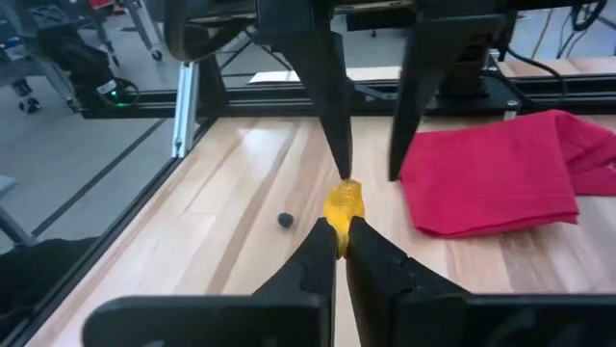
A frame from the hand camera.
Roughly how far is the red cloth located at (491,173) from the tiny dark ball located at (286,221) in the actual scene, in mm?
The direct distance between the red cloth located at (491,173) and the tiny dark ball located at (286,221) works out to 198 millimetres.
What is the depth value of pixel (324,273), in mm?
The depth of pixel (324,273) is 66 millimetres.
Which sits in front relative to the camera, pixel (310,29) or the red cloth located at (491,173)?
Between pixel (310,29) and the red cloth located at (491,173), the lens is nearest to pixel (310,29).
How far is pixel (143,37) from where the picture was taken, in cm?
Pixel (143,37) is at a depth of 364.7 centimetres.
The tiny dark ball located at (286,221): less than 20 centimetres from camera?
no
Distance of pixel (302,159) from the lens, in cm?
Pixel (302,159) sits 38.9 centimetres from the camera.
